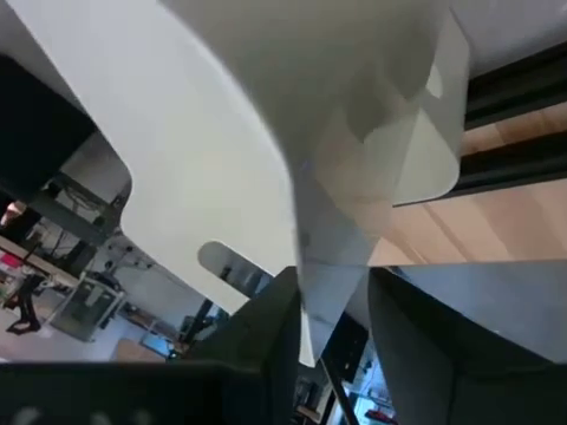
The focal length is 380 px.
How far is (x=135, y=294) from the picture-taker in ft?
11.097

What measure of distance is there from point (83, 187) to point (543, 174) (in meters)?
3.159

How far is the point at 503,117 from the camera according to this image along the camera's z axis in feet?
0.671

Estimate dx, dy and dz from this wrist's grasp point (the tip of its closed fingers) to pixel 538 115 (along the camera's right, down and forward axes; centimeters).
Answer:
(12.6, -7.4, 9.6)

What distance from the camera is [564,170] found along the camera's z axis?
212 mm

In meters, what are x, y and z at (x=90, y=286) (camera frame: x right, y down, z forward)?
(-1.571, 0.602, 3.170)

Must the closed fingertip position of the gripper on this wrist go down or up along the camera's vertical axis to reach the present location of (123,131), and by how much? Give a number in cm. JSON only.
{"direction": "up", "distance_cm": 6.4}

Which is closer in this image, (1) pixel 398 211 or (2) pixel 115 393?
(2) pixel 115 393

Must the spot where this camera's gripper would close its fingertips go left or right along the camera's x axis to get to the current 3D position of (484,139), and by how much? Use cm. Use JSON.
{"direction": "right", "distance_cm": 11.2}

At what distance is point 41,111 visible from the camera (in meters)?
2.151

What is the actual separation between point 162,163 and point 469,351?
0.653ft

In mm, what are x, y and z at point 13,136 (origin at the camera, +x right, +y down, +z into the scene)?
(-1401, -396, 2039)

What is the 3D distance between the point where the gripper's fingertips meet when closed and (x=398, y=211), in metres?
0.247

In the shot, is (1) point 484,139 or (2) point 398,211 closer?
(1) point 484,139

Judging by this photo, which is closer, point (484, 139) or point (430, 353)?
point (430, 353)

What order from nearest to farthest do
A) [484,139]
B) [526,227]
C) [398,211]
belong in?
1. [484,139]
2. [526,227]
3. [398,211]

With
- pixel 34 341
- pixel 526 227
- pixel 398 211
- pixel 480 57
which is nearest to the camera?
pixel 480 57

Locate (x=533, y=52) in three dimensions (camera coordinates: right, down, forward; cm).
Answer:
(12.7, -8.2, 18.8)

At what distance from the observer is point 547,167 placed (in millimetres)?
215

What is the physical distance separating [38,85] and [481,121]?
252.6cm

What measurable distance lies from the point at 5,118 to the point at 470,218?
2.397 m

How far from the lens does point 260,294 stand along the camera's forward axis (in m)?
0.085

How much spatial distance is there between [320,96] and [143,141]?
6.10 inches

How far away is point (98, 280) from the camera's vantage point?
321.1cm

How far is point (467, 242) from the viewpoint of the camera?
0.332 meters

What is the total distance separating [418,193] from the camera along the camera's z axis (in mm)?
189
